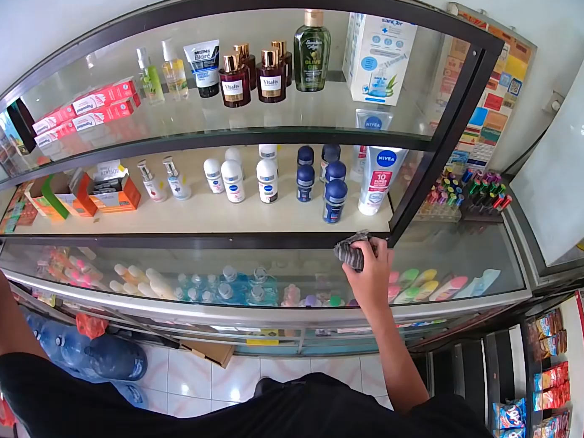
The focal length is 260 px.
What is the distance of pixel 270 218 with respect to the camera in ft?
1.799

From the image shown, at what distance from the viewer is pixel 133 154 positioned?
48.3 centimetres

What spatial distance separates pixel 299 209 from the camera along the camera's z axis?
544 millimetres

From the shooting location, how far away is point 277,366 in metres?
1.255

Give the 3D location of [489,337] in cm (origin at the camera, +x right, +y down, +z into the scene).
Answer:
(72.6, 42.7, 66.5)

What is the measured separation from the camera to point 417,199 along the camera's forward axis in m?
0.409

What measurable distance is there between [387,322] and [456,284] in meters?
0.343

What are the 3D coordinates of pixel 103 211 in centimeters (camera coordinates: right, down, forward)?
(-47.2, -2.8, 52.0)

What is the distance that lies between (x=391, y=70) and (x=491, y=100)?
0.382 m

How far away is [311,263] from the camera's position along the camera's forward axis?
1.182m

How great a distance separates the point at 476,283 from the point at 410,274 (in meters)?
0.232

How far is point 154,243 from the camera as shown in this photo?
2.586 feet

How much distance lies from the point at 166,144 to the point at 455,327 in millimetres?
1097

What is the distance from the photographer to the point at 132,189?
20.33 inches

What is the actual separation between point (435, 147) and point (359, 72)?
0.163 meters

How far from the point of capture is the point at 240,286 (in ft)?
2.103

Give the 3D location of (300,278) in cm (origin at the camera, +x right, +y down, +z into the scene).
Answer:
(3.9, 27.1, 115.7)
